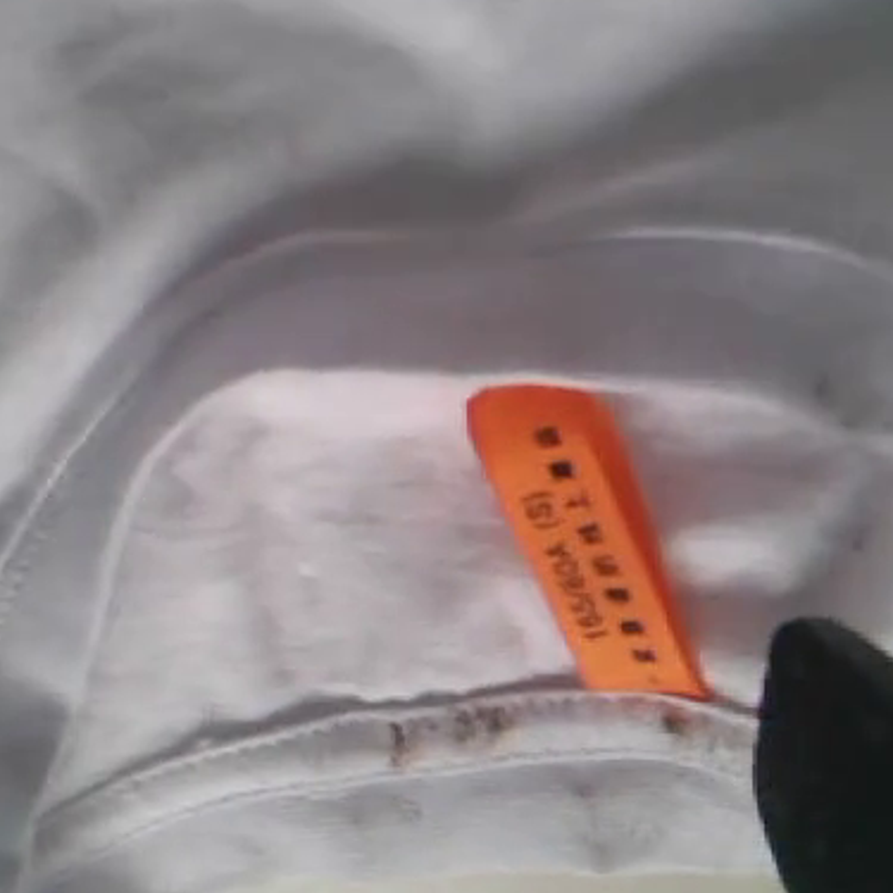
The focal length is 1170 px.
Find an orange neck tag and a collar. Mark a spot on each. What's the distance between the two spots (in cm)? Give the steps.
Orange neck tag: pixel (582, 534), depth ≈ 14.7 cm
Collar: pixel (325, 255), depth ≈ 14.5 cm
Gap across the image ≈ 4.7 cm
Depth gap = 14.7 - 14.5 = 0.2 cm
Distance = sqrt(gap across the image^2 + depth gap^2) = sqrt(4.7^2 + 0.2^2) = 4.7 cm
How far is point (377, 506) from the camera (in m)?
0.16
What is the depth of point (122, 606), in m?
0.16
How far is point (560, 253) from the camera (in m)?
0.14
